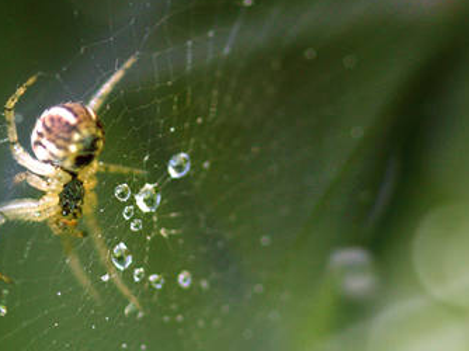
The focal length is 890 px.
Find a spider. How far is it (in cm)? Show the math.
Pixel: (56, 183)
Edge pixels: (3, 315), (135, 54)
Size in pixels = sqrt((135 - 3)^2 + (315 - 54)^2) = 292 px
Actual size ≈ 1.3 cm
Distance from the camera = focal length * actual size / size in pixels = 890 * 1.3 / 292 = 4.0 cm
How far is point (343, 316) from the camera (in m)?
0.05
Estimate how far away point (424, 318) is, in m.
0.05
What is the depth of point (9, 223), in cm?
3.8
